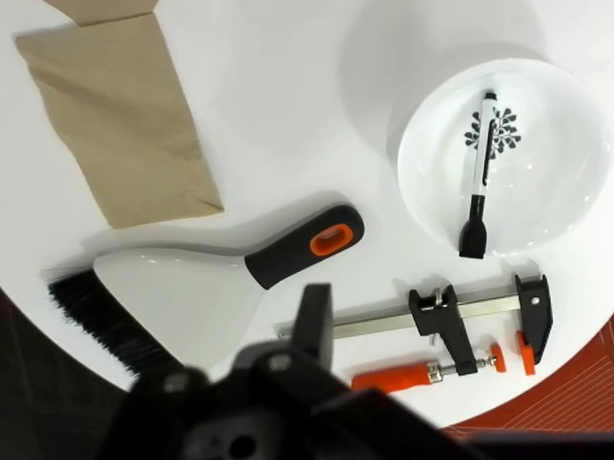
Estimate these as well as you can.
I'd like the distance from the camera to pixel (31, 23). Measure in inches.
17.1 in
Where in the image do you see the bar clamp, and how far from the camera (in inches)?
(448, 325), 19.9 in
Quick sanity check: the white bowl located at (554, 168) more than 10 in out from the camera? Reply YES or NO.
YES
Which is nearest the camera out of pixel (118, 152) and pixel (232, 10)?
pixel (232, 10)
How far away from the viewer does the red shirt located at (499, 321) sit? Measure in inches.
I can't answer that: there isn't a red shirt in the photo.
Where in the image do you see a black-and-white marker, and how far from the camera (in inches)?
(485, 143), 15.9 in
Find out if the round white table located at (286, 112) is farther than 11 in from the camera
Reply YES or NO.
YES
